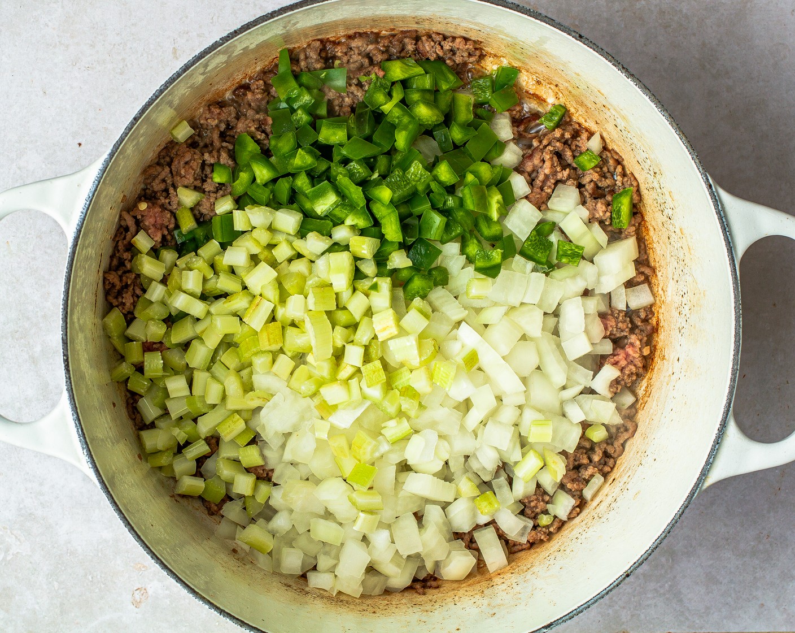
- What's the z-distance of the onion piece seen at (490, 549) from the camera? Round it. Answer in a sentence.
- From where the picture was taken, the onion piece seen at (490, 549) is about 34 centimetres away.
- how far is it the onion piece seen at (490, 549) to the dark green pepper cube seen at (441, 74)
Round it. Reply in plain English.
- Straight-line distance, the onion piece seen at (490, 549) to the dark green pepper cube seen at (441, 74): 20 centimetres.
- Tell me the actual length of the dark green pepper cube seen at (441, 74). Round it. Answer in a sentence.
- The span of the dark green pepper cube seen at (441, 74) along its longest direction is 2 centimetres.
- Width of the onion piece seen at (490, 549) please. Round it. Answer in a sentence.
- The breadth of the onion piece seen at (490, 549) is about 1 centimetre.
